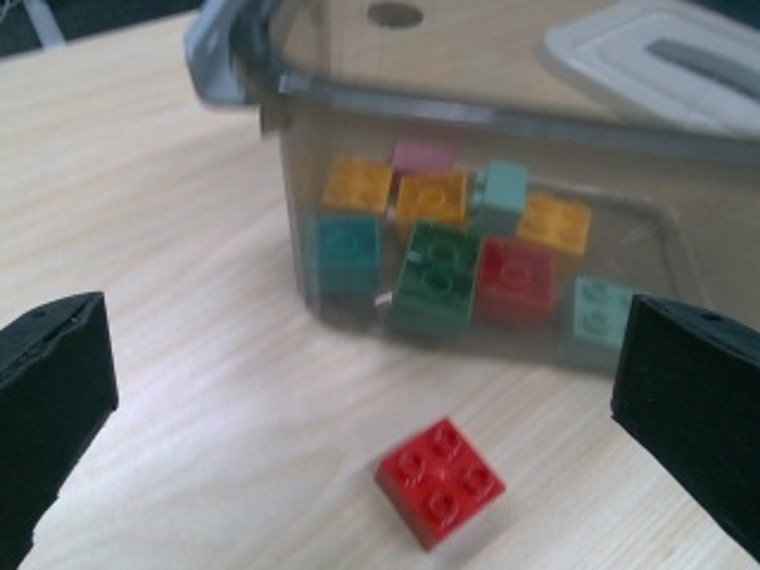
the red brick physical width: 3.4 centimeters.
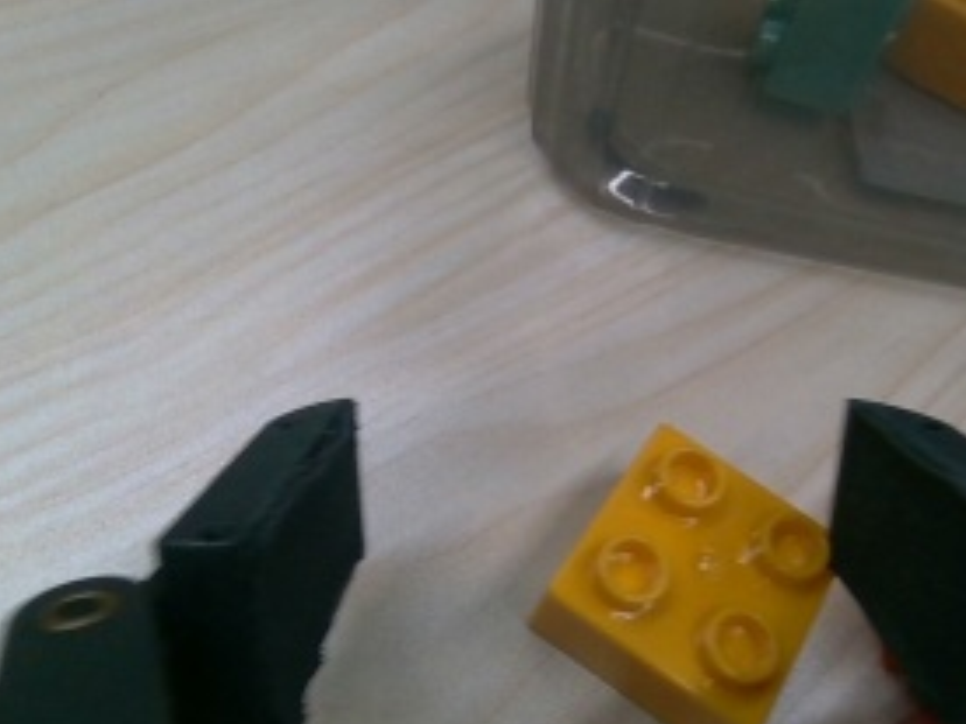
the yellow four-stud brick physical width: 3.1 centimeters.
